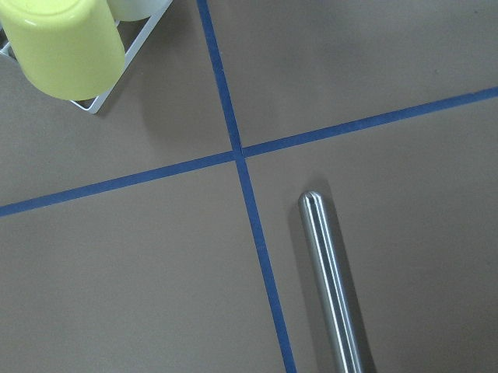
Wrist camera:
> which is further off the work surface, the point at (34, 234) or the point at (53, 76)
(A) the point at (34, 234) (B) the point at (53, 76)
B
